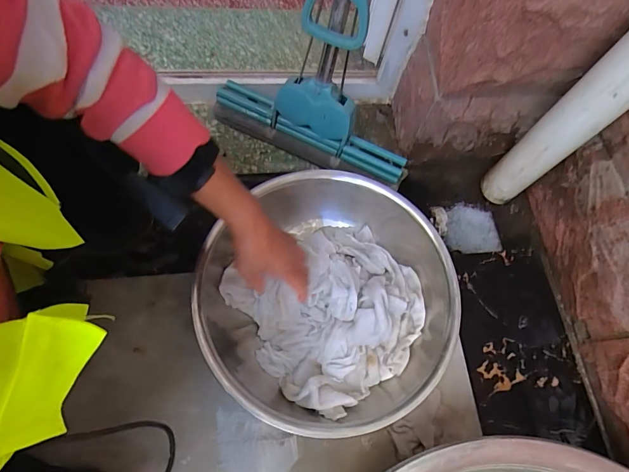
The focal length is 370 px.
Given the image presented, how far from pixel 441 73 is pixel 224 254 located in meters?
0.448

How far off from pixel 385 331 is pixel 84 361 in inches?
16.17

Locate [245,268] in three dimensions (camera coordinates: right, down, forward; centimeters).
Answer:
(-8.3, 3.9, 44.4)

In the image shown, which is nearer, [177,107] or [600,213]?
[177,107]

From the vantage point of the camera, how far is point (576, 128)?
0.553 metres

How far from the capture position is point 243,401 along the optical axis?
0.483 metres

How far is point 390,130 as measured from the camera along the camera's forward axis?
31.54 inches

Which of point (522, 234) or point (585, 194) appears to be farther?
point (522, 234)

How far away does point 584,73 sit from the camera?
21.27 inches

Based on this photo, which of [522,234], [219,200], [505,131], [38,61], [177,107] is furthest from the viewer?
[522,234]

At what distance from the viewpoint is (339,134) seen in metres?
0.653

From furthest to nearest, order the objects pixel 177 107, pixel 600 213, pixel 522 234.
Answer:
pixel 522 234 → pixel 600 213 → pixel 177 107

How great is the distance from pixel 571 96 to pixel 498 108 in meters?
0.103

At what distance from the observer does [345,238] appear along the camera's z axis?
26.40 inches

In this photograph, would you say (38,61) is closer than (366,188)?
Yes

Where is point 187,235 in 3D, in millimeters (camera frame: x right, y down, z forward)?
(-227, -2, 658)

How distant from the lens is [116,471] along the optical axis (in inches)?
20.71

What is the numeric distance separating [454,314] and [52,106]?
54.4 cm

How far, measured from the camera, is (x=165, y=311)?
62.1 centimetres

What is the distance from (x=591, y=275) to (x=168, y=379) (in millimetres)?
714

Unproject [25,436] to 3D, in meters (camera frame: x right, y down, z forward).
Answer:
(-0.168, 0.116, 0.214)

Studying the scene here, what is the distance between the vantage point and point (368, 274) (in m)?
0.630

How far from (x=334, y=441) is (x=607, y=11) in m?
0.696
